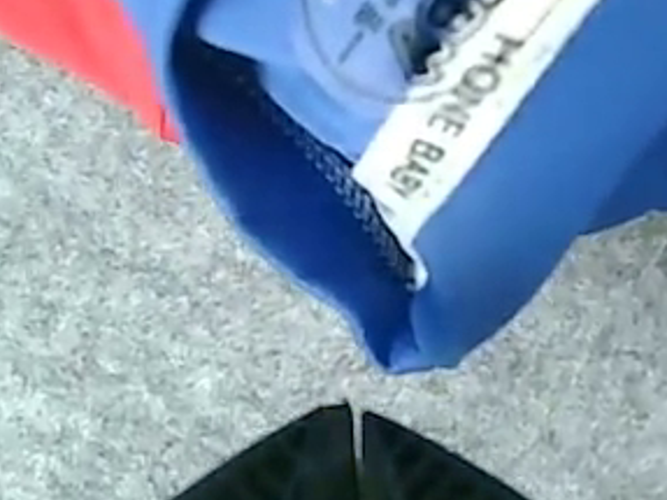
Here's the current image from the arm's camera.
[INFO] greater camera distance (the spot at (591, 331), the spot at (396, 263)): The spot at (591, 331).
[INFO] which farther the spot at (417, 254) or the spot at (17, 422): The spot at (17, 422).
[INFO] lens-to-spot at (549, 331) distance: 200 mm.
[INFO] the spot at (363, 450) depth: 126 mm.
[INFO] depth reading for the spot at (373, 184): 119 mm.
